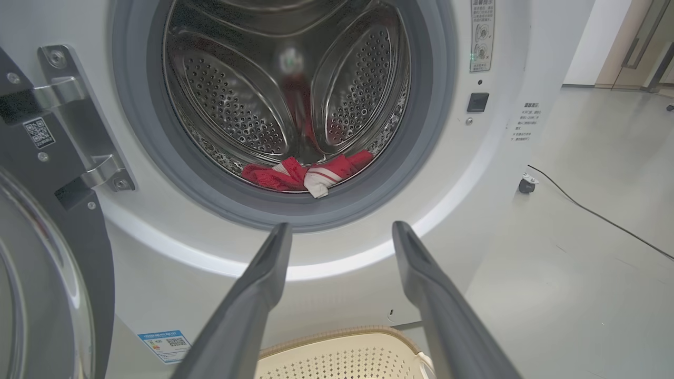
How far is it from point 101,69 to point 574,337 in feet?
2.690

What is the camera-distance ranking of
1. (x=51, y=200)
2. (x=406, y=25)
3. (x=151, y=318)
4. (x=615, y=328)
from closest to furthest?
(x=51, y=200) < (x=406, y=25) < (x=151, y=318) < (x=615, y=328)

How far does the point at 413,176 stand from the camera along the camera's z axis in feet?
0.988

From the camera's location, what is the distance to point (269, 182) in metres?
0.350

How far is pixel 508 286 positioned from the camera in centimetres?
58.6

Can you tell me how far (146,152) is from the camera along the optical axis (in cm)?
23.4

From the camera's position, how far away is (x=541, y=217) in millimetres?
808

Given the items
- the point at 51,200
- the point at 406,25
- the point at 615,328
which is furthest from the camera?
the point at 615,328

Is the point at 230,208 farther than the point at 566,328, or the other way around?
the point at 566,328

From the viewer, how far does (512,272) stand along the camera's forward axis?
621 millimetres

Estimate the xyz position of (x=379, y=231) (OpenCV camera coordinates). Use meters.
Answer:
(0.057, 0.063, 0.343)

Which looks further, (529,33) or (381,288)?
(381,288)

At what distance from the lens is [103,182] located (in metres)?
0.235

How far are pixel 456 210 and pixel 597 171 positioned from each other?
1231mm

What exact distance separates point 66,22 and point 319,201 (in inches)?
11.10

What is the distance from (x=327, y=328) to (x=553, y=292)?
539mm

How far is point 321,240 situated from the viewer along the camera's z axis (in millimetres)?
334

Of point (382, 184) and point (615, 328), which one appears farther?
point (615, 328)

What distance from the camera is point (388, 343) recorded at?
0.351 m

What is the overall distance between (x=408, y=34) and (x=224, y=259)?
325mm

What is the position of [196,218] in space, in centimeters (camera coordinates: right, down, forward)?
(-15.5, 3.8, 28.2)

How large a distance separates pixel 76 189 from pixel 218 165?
142 mm

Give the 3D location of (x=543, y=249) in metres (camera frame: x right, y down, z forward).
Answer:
(0.567, 0.180, 0.689)
